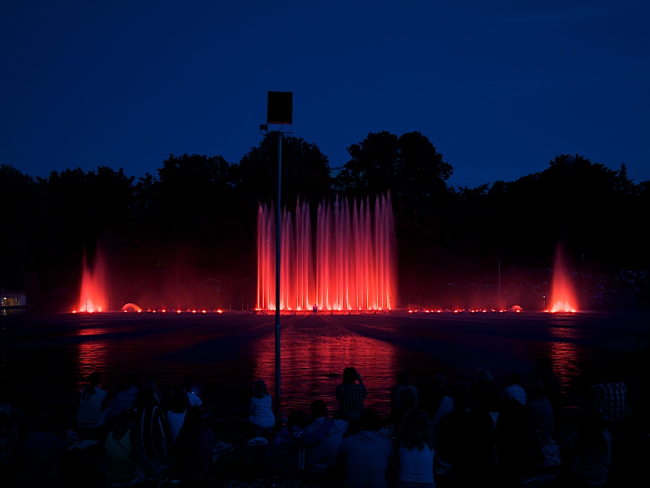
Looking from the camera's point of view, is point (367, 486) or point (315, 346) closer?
point (367, 486)

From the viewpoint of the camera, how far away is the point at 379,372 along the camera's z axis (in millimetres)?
18511

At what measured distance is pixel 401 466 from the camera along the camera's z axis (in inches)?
288

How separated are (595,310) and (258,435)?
2570 inches

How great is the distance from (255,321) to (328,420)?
120 feet

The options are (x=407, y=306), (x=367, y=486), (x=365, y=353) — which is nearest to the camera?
(x=367, y=486)

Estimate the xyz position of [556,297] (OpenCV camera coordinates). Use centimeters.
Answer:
(2613, 601, 7305)

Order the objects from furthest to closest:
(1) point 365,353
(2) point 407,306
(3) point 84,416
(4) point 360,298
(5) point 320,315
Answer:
(2) point 407,306 → (4) point 360,298 → (5) point 320,315 → (1) point 365,353 → (3) point 84,416

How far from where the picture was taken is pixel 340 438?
29.9ft

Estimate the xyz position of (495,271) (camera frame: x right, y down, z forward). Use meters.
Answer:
(20.66, 3.34, 78.63)

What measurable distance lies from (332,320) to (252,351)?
2031 centimetres

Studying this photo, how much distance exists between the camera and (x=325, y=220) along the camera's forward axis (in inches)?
2477

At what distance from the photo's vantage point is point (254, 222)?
2966 inches

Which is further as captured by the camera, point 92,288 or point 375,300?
point 92,288

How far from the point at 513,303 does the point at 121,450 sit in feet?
233

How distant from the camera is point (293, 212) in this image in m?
74.6

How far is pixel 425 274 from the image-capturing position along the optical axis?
72594 mm

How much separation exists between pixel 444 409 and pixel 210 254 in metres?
70.8

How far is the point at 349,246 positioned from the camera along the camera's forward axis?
60.4 metres

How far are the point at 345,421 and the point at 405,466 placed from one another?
2.29 meters

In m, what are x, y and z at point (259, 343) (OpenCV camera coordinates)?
(-2.79, 4.23, 27.48)

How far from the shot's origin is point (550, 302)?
241 ft

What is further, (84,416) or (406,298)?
(406,298)
